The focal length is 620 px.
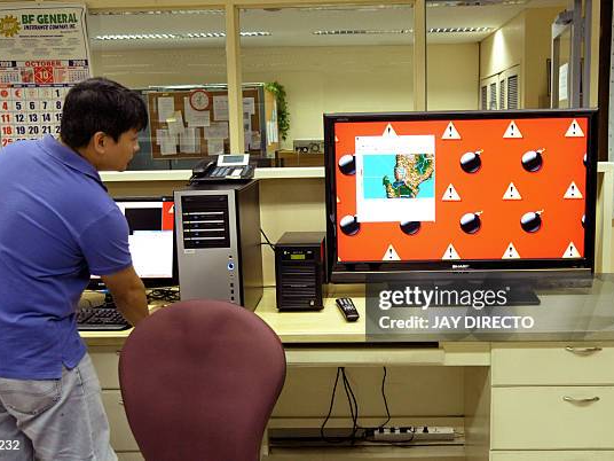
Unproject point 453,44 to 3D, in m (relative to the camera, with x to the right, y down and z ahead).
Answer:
(2.13, -2.71, 9.02)

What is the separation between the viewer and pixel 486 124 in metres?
1.83

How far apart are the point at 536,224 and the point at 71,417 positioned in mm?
1375

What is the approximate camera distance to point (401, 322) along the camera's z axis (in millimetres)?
1727

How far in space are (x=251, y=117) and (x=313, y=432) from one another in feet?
11.8

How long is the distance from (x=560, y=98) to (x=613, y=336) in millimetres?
2074

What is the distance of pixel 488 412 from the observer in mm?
1660

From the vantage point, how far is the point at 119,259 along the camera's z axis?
1.31 metres

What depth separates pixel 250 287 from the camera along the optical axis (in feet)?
5.90

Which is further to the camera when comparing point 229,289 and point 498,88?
point 498,88

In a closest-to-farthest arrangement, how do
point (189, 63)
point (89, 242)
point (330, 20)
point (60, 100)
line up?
point (89, 242) < point (60, 100) < point (330, 20) < point (189, 63)

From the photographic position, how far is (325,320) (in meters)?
1.73

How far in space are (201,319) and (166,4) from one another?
1789 mm

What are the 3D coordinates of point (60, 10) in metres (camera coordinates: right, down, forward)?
(-0.99, -0.88, 2.47)

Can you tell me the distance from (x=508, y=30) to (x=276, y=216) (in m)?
6.24

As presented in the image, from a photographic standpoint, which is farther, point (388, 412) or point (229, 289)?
point (388, 412)

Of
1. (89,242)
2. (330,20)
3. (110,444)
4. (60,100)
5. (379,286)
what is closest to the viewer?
(89,242)

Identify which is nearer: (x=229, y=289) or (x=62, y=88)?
(x=229, y=289)

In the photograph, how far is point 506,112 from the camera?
183cm

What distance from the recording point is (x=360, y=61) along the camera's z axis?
29.6 ft

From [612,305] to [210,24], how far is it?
213 inches

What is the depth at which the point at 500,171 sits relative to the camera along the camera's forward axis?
6.05 feet

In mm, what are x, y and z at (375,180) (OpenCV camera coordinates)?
(206, -151, 1876)
